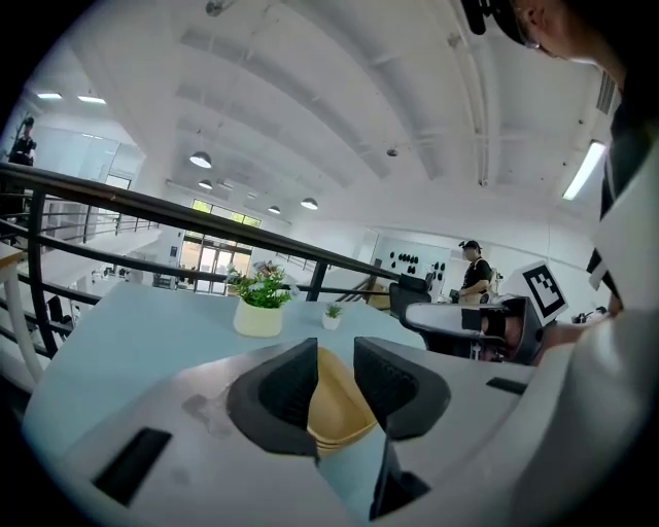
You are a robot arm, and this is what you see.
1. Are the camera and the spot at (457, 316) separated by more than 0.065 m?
Yes
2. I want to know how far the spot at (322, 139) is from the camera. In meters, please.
Around 3.19 m
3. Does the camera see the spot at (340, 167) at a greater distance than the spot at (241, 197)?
No
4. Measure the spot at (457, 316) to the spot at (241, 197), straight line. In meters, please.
Around 6.87 m
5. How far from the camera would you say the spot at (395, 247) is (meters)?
Around 5.39 m
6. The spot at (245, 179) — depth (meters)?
Around 4.93 m
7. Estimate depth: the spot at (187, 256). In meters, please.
Around 4.47 m
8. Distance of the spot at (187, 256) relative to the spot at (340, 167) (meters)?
Around 6.06 m
